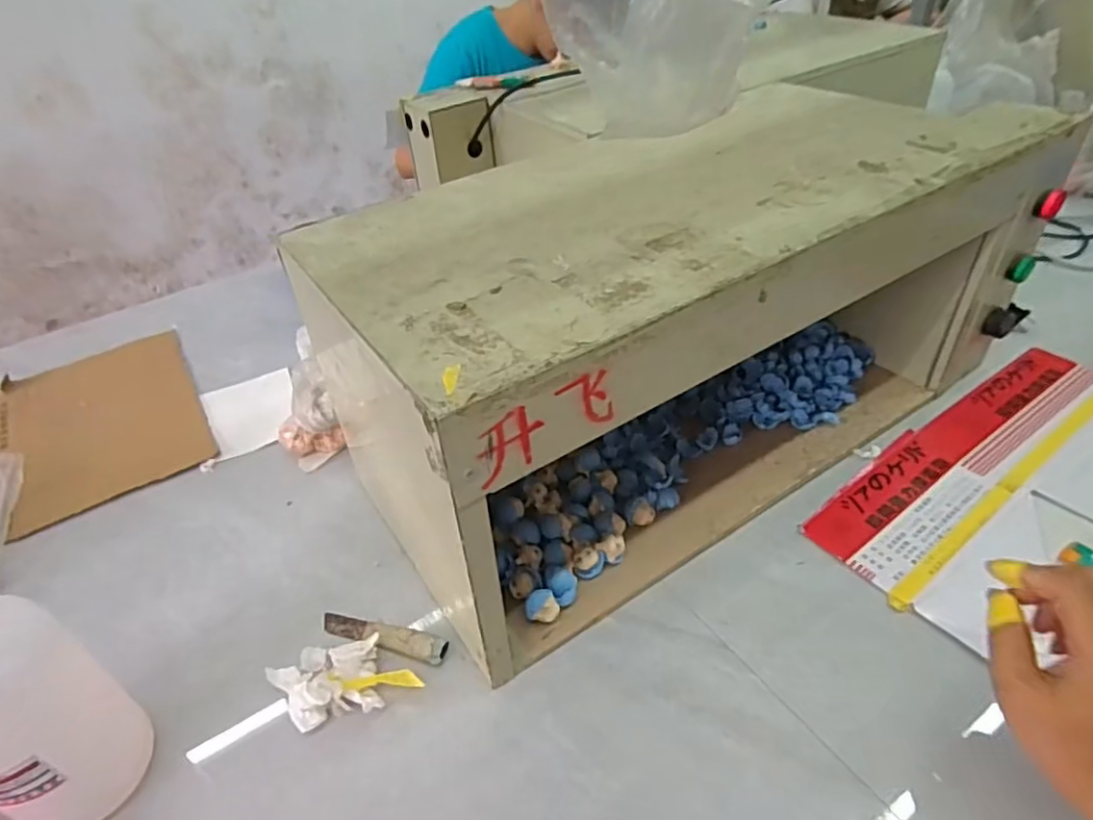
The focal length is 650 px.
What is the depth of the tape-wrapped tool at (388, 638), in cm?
55.3
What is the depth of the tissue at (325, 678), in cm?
51.1
